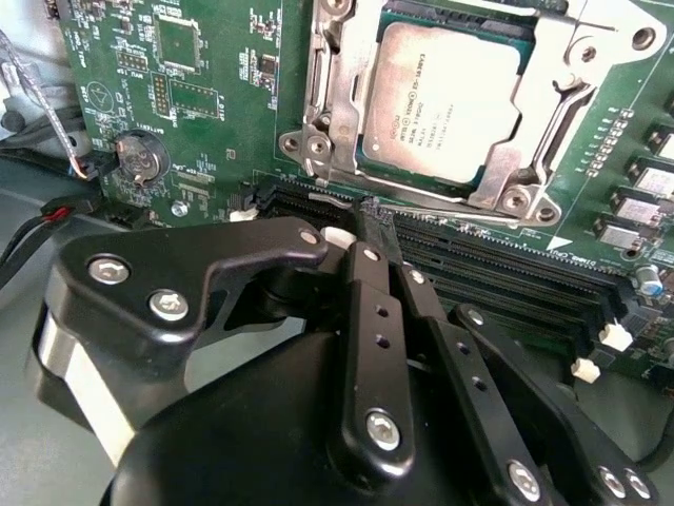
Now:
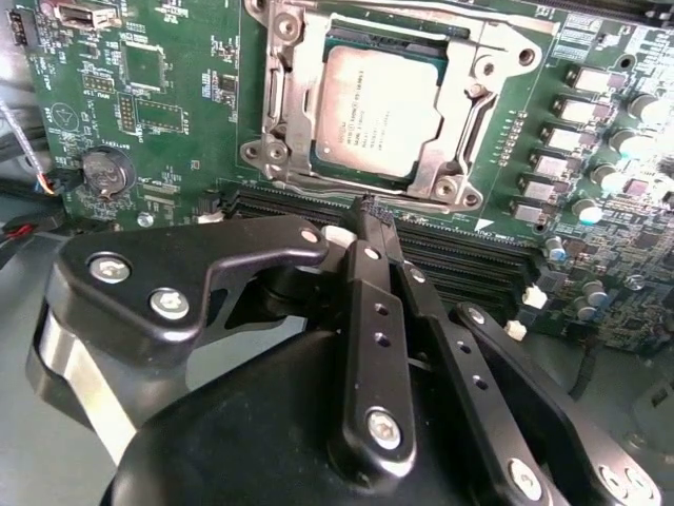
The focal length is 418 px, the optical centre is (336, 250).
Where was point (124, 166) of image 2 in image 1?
[158, 151]
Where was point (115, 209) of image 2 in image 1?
[150, 195]
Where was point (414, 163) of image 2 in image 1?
[480, 168]
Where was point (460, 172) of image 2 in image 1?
[536, 181]
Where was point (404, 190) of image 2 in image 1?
[465, 198]
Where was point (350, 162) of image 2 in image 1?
[402, 162]
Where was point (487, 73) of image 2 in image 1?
[585, 59]
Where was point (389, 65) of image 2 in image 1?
[458, 48]
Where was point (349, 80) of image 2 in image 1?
[407, 65]
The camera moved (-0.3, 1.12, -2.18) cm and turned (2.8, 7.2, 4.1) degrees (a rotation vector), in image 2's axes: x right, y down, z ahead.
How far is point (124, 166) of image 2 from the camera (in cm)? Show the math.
Match in image 1: (158, 151)
Lens distortion: small
Corrected for the turn = (158, 151) rotated by (-2.8, -7.2, -4.1) degrees = (88, 182)
Shift in x = 88 − 124 = -36 px
Pixels from centre = 88 − 336 = -248 px
Depth = (focal length × move right − pixels from centre × move ahead) / shift = (418 × (-0.3) − (-248) × (-2.18)) / (-36) = (-125.4 − 540.64) / (-36) = -666.04 / (-36) = 18.5 cm
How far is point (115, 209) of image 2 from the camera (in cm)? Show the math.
Match in image 1: (150, 195)
Lens distortion: small
Corrected for the turn = (150, 195) rotated by (-2.8, -7.2, -4.1) degrees = (81, 229)
Shift in x = 81 − 115 = -34 px
Pixels from centre = 81 − 336 = -255 px
Depth = (focal length × move right − pixels from centre × move ahead) / shift = (418 × (-0.3) − (-255) × (-2.18)) / (-34) = (-125.4 − 555.9) / (-34) = -681.3 / (-34) = 20.0 cm
